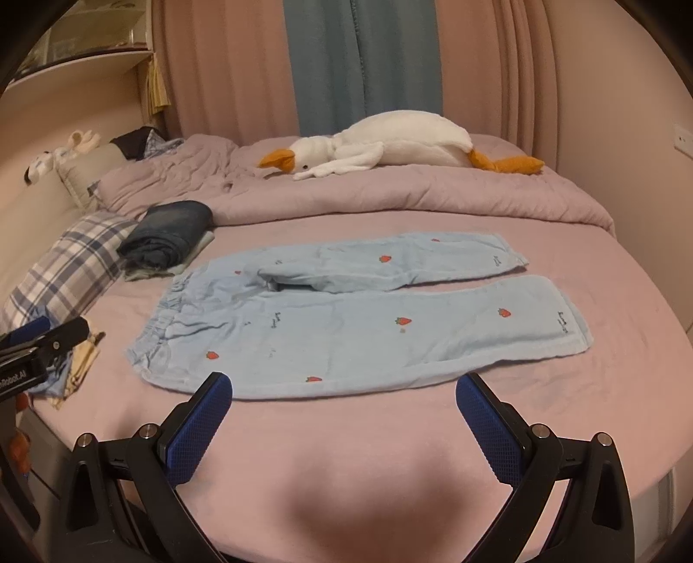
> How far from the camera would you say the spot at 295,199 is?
618 millimeters
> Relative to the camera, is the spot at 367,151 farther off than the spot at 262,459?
yes
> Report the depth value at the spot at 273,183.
697 millimeters
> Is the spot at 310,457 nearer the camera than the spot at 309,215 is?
yes
